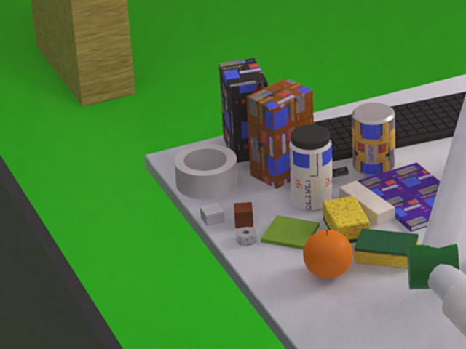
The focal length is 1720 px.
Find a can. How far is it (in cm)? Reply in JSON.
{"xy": [373, 138], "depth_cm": 295.3}
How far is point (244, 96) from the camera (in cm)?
299.3
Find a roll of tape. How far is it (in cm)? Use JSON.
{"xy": [206, 171], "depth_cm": 294.2}
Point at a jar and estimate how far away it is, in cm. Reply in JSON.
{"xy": [311, 166], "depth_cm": 285.6}
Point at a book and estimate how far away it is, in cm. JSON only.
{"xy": [406, 193], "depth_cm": 292.1}
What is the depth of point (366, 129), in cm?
294.7
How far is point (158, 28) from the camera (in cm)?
569.4
